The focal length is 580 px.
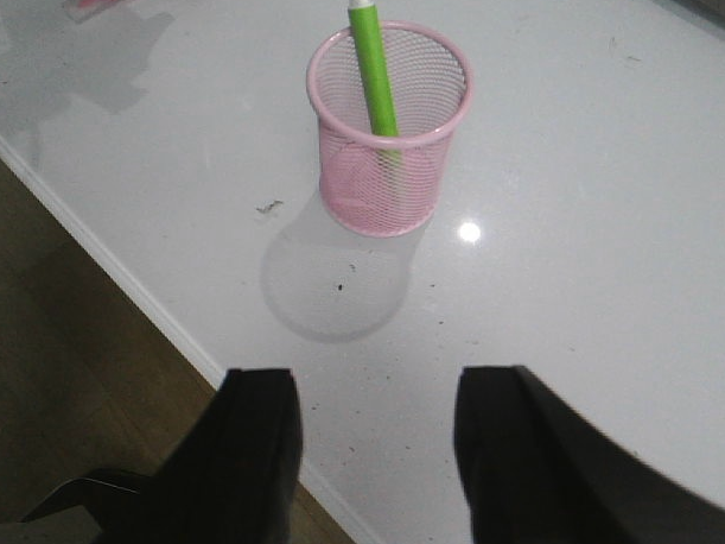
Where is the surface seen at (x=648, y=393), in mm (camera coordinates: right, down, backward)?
(162, 69, -335)

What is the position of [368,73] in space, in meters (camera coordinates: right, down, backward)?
(0.003, -0.110, -0.321)

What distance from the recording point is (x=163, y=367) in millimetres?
1133

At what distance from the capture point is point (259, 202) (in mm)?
386

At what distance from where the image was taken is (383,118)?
333 mm

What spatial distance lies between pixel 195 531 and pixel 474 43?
453mm

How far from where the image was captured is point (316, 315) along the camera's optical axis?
1.151 feet

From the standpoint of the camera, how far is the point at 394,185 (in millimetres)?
326

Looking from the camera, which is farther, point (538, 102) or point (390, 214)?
point (538, 102)

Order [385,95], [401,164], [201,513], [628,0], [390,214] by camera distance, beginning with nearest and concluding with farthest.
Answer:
[201,513]
[401,164]
[385,95]
[390,214]
[628,0]

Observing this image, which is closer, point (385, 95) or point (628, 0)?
point (385, 95)

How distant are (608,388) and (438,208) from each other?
0.149m

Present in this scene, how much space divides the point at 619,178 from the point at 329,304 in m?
0.220

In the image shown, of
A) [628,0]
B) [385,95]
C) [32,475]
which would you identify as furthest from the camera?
[32,475]

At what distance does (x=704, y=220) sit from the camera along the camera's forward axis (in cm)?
38.9

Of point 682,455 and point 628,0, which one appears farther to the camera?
point 628,0

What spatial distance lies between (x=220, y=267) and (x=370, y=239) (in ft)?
0.316

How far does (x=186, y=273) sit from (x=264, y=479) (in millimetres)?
294

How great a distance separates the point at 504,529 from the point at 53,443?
1174 millimetres

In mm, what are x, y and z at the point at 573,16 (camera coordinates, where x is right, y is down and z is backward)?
(173, -210, -476)

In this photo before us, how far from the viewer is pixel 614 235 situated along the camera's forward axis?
0.382m

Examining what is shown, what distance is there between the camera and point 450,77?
12.79 inches

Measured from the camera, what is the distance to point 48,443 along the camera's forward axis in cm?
106.7
